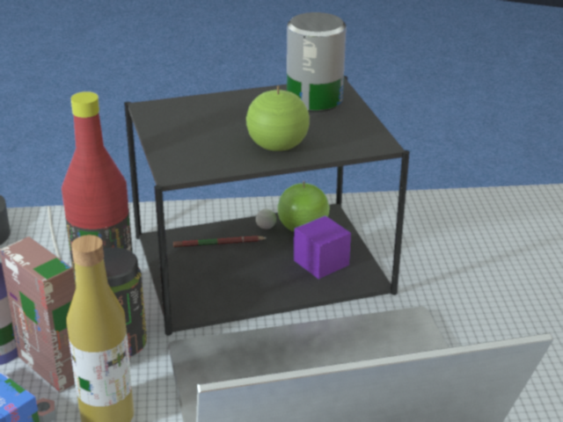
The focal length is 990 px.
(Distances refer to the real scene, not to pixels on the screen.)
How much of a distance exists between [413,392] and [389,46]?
10.336 ft

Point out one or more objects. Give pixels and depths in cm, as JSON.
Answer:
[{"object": "pencil", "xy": [217, 241], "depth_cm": 137.5}, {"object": "ball", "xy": [266, 218], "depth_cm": 139.4}]

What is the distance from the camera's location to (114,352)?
103.0 centimetres

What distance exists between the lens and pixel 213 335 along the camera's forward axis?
1.205 metres

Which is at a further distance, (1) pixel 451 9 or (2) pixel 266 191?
(1) pixel 451 9

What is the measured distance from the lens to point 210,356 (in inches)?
46.16

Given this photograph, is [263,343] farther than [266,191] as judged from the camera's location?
No

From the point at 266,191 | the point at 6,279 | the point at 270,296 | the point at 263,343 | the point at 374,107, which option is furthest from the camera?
the point at 374,107

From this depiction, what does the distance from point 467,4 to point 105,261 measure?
3518 mm

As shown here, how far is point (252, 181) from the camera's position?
120.53 inches

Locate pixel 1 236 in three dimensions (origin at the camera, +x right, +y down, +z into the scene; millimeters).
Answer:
(-392, 35, 1382)

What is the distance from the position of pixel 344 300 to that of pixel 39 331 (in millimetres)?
394

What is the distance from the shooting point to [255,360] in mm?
1166

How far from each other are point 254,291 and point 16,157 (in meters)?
2.077

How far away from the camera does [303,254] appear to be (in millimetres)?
1323

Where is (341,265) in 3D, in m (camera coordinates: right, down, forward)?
(0.081, 0.073, 1.329)

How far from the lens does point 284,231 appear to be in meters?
1.408

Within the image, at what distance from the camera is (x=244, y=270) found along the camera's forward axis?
1.328m
